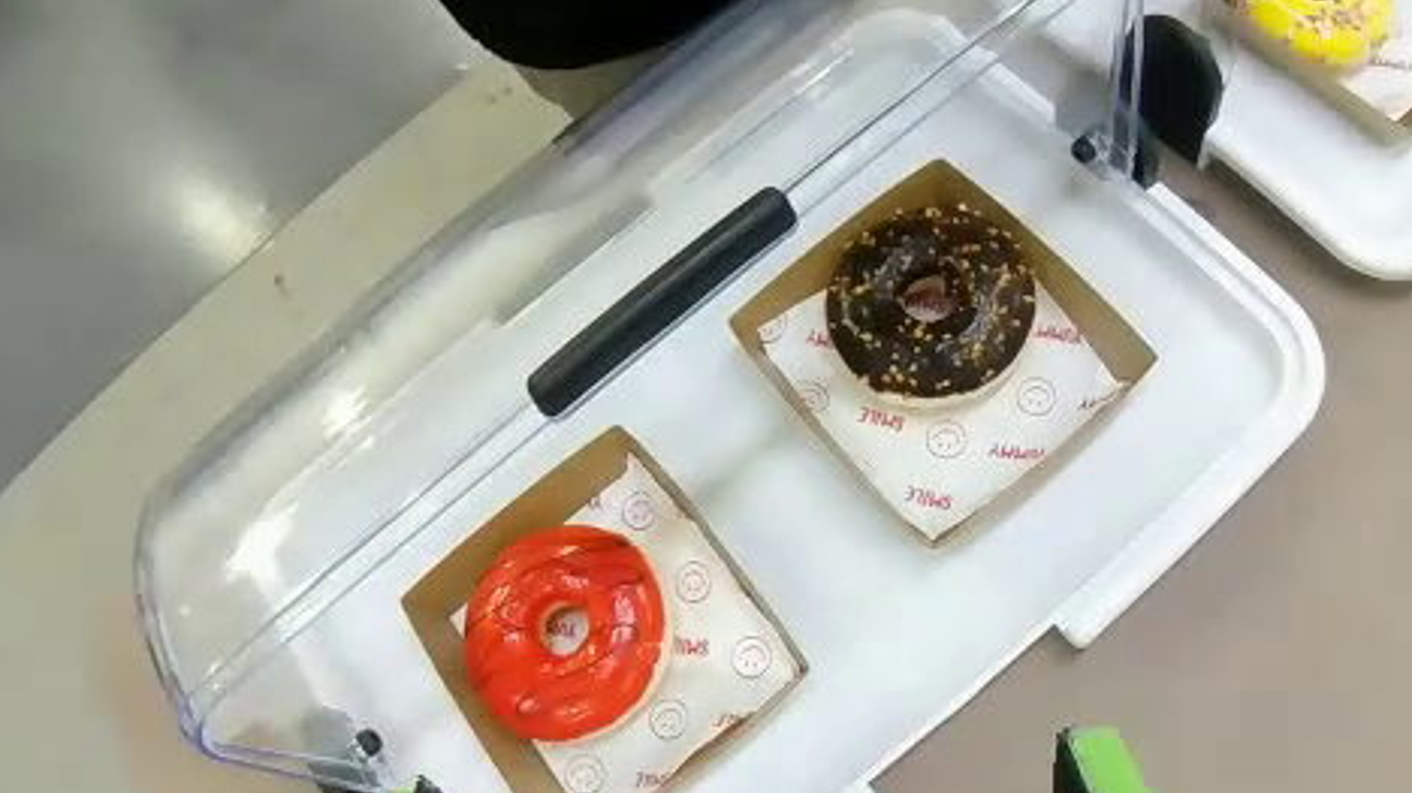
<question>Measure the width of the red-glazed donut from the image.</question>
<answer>0.086 m</answer>
